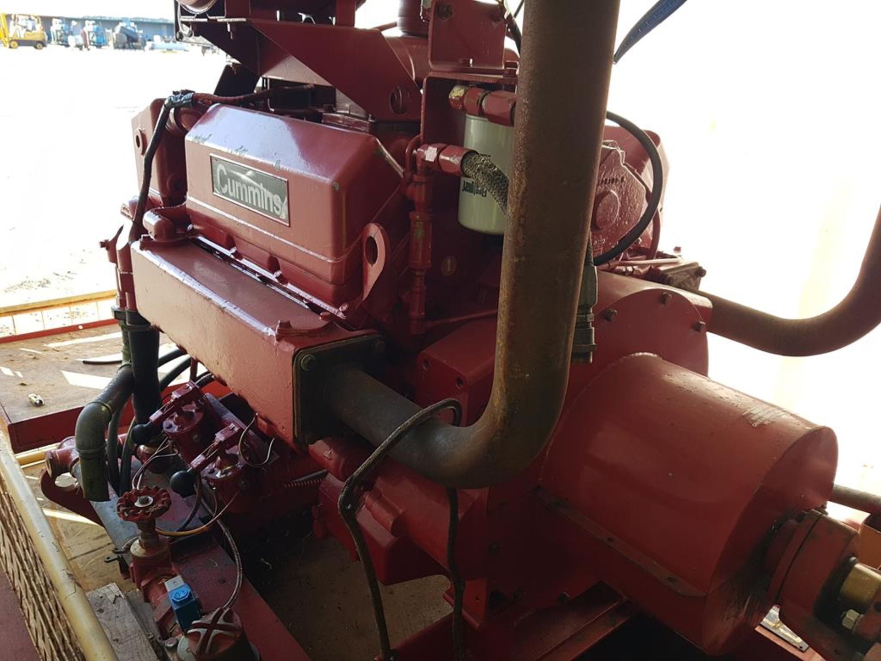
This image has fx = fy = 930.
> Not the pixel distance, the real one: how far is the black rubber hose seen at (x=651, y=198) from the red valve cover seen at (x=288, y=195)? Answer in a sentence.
I'd say 0.57m.
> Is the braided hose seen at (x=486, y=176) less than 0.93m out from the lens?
No
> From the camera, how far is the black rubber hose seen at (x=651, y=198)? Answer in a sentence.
It's 1.45m away.
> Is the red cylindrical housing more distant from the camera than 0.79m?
Yes
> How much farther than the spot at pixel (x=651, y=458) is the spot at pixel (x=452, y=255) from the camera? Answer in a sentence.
My estimate is 0.20m.
